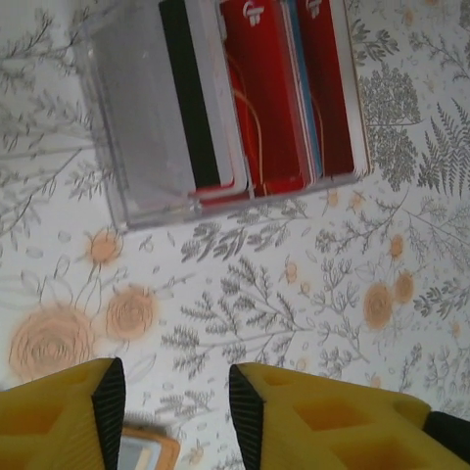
Prompt: Along the gripper's pointing direction, would the rack at (x=138, y=127) lie beyond a 7.9 cm advance? Return a boolean.
Response: True

Prompt: In end-effector terms, how much left/right and up/down until the tool tip points at the rack at (x=138, y=127)? Answer in cm. Roughly is fine.
Response: Move the gripper 3 cm to the left and 4 cm up.

